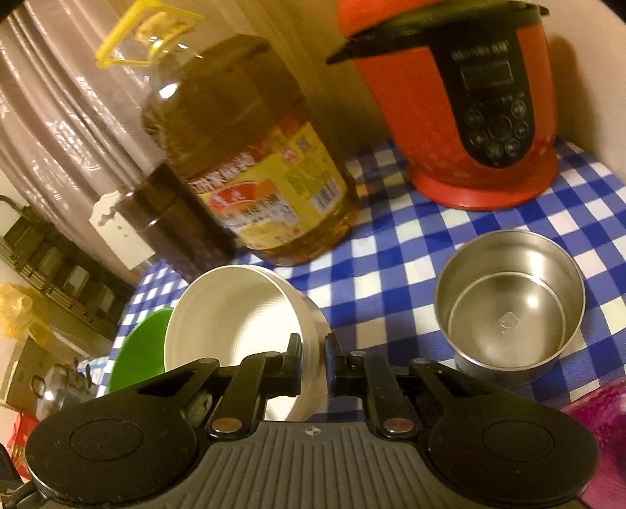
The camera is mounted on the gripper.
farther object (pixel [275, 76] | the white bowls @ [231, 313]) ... Pixel [275, 76]
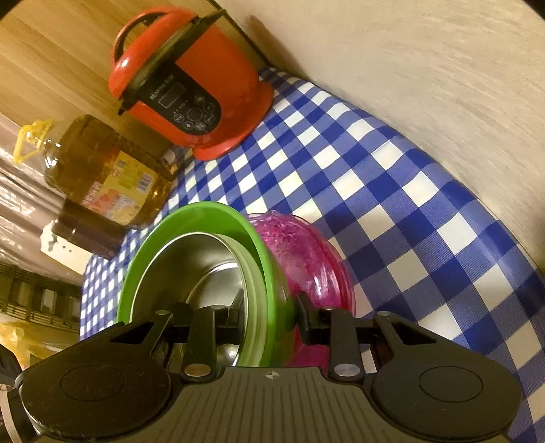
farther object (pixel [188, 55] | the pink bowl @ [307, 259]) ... Pixel [188, 55]
